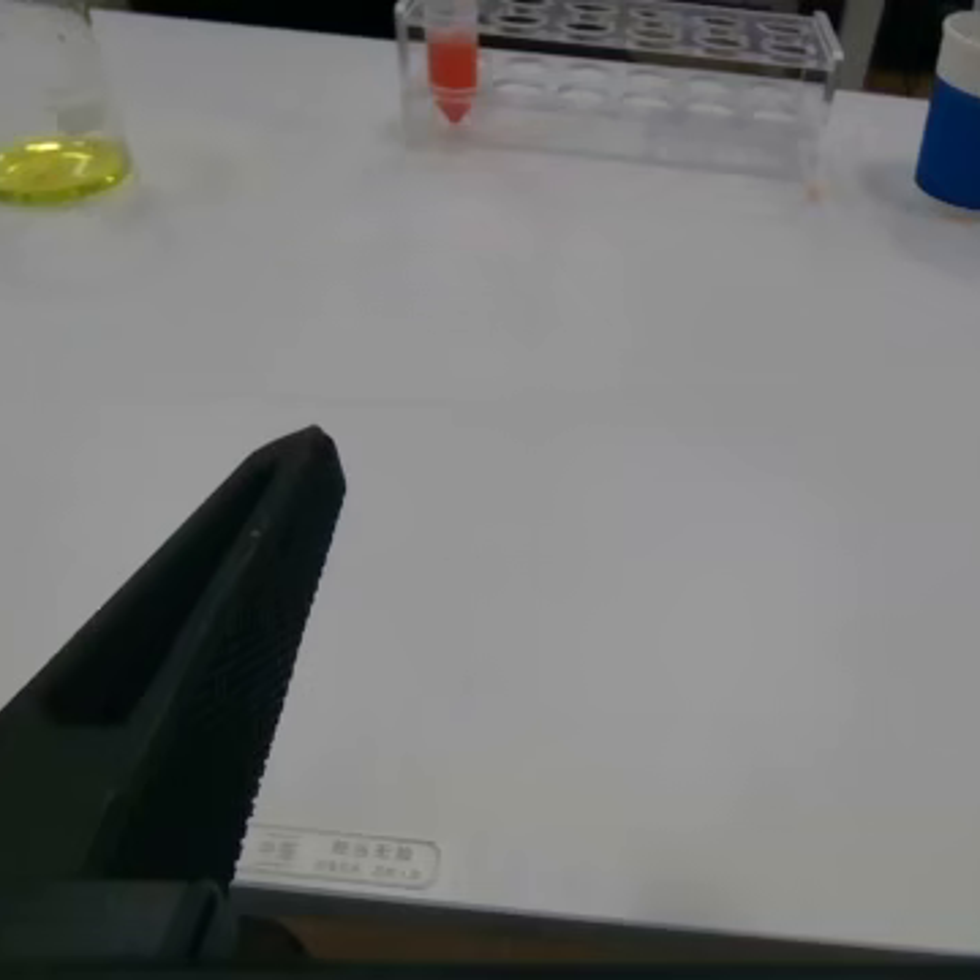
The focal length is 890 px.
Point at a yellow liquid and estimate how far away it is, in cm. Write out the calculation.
Position in the image: (58, 167)
Opposite edges: (47, 137), (55, 202)
Apparent size = √((55 − 47)² + (202 − 137)²) = 65 px
Actual size ≈ 2.9 cm
Depth = focal length × actual size ÷ apparent size = 890 × 2.9 ÷ 65 = 39.7 cm
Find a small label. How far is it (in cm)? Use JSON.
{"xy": [325, 856], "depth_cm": 21.9}
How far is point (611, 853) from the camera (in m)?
0.226
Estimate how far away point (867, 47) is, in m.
1.680
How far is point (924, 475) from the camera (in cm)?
34.3
